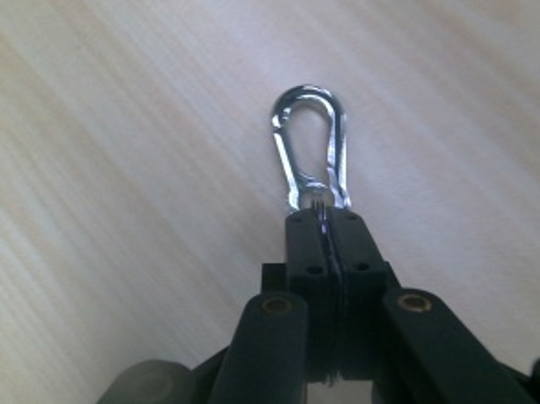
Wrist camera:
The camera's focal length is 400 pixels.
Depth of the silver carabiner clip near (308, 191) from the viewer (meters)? ~0.133 meters
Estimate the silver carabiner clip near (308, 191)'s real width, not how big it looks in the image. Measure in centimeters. ~2.2 centimeters
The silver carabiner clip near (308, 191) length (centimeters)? ~3.9 centimeters
